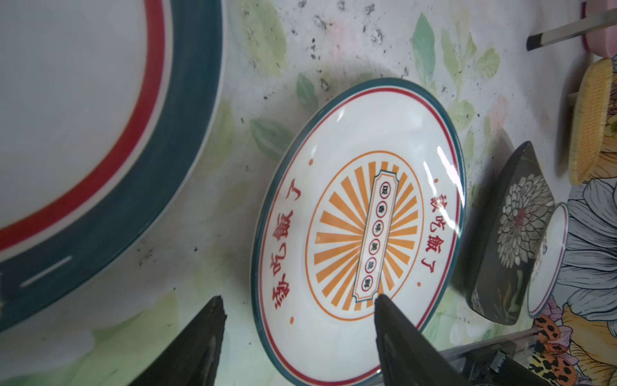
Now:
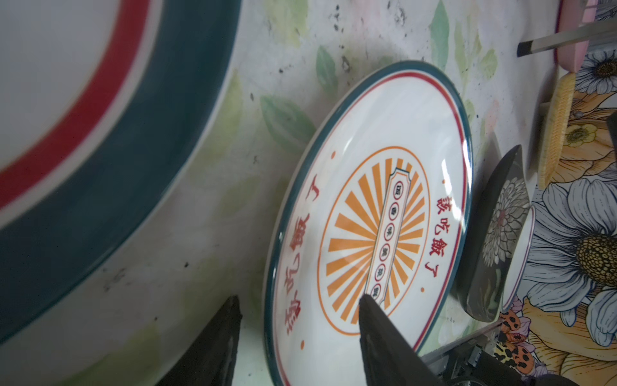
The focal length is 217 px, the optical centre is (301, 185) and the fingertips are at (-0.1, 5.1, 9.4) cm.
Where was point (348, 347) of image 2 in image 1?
[340, 330]
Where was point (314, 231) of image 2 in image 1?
[298, 225]
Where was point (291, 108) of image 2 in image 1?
[276, 125]
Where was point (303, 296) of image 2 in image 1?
[291, 279]
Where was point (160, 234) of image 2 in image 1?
[175, 225]
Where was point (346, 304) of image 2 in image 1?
[336, 291]
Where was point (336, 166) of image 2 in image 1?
[316, 171]
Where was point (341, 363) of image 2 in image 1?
[333, 342]
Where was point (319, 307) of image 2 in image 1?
[308, 290]
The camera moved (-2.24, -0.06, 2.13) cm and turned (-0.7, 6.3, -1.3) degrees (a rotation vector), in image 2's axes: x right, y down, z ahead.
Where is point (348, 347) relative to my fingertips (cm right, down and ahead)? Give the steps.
In image 1: (340, 330)
Lens distortion: small
Without the rotation = (340, 330) rotated by (0.7, -6.3, 1.3) degrees = (312, 325)
Disparity in x = 312 - 348 = -36 px
Pixels from centre = 312 - 301 = 11 px
Depth = (focal length · move right - pixels from centre · move ahead) / disparity = (217 · (-2.24) - 11 · 2.13) / (-36) = (-486.08 - 23.43) / (-36) = -509.51 / (-36) = 14.2 cm
Right of the camera ≈ 3.1 cm
Down from the camera ≈ 10.0 cm
From the fingertips = (right, down, depth) - fingertips = (3.1, 10.0, 14.2) - (-0.1, 5.1, 9.4) = (3.2, 4.9, 4.8) cm
Between the fingers? no
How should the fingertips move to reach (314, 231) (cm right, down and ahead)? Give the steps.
In image 1: (298, 225)
Lens distortion: small
Without the rotation = (298, 225) rotated by (0.7, -6.3, 1.3) degrees = (273, 222)
Disparity in x = 273 - 314 = -41 px
Pixels from centre = 273 - 301 = -28 px
Depth = (focal length · move right - pixels from centre · move ahead) / disparity = (217 · (-2.24) - (-28) · 2.13) / (-41) = (-486.08 - (-59.64)) / (-41) = -426.44 / (-41) = 10.4 cm
Right of the camera ≈ 0.6 cm
Down from the camera ≈ 2.0 cm
From the fingertips = (right, down, depth) - fingertips = (0.6, 2.0, 10.4) - (-0.1, 5.1, 9.4) = (0.7, -3.1, 1.0) cm
Between the fingers? no
